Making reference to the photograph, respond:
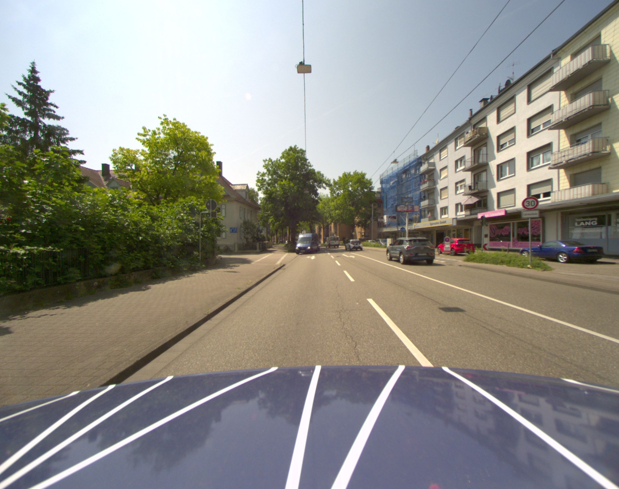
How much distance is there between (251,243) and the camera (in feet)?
109

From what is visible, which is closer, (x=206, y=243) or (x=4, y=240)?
(x=4, y=240)

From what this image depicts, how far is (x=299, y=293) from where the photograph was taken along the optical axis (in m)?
8.06

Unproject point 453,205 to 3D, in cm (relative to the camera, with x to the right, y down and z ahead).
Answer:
(1927, -518, 3226)

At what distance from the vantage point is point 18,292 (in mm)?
5730

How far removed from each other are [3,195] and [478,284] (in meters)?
14.1

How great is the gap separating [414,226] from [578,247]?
27.4 metres

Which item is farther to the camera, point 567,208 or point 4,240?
point 567,208

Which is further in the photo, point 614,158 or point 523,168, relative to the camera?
point 523,168

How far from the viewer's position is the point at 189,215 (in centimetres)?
1520

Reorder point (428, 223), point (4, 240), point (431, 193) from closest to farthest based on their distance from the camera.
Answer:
point (4, 240) → point (428, 223) → point (431, 193)

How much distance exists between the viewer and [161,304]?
6692 millimetres

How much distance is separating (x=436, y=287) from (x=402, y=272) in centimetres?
383

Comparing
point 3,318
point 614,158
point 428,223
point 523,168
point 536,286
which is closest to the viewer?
point 3,318

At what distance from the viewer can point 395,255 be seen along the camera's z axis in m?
15.8

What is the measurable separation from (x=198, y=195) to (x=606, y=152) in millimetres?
28937

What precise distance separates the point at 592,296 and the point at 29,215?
53.8ft

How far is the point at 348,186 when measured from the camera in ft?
191

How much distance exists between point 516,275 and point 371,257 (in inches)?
486

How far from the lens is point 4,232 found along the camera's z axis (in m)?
5.69

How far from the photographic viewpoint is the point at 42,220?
660 cm

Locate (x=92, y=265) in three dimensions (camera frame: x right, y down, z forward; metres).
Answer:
(-6.25, 0.61, 7.35)

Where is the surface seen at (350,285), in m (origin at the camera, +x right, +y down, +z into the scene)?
(1.54, 1.49, 9.03)
